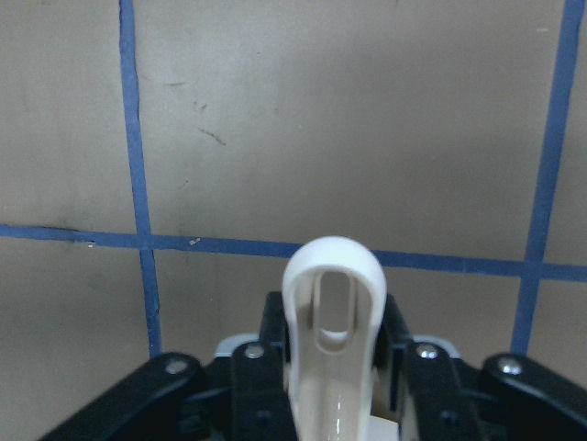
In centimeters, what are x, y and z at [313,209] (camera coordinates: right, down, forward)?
(0.9, -0.5, 25.1)

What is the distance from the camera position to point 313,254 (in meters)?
0.131

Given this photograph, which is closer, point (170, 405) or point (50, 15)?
point (170, 405)

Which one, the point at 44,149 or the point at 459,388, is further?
the point at 44,149

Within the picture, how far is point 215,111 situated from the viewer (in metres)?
0.248

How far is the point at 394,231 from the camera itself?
0.245 meters

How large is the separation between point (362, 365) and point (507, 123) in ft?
0.508

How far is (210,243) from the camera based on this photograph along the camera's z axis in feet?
0.878

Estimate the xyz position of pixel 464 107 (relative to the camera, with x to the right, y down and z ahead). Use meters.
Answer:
(0.088, -0.059, 0.224)

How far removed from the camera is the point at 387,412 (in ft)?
0.881

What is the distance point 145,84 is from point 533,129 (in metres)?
0.218

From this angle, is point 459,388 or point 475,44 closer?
point 459,388

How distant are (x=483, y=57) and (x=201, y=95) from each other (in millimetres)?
155

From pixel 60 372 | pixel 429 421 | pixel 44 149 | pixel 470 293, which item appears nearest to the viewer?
pixel 429 421

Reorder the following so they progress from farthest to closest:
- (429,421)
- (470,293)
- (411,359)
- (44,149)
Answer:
1. (44,149)
2. (470,293)
3. (411,359)
4. (429,421)

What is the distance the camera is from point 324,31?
0.228 m

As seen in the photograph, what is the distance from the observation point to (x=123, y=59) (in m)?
0.251

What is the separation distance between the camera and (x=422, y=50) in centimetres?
22.2

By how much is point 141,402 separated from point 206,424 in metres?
0.020

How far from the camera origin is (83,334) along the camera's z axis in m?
0.301

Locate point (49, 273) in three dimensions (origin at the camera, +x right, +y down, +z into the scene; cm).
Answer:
(-17.3, 3.8, 29.5)

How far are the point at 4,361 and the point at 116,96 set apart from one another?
0.224 meters

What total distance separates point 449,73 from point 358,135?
56 mm
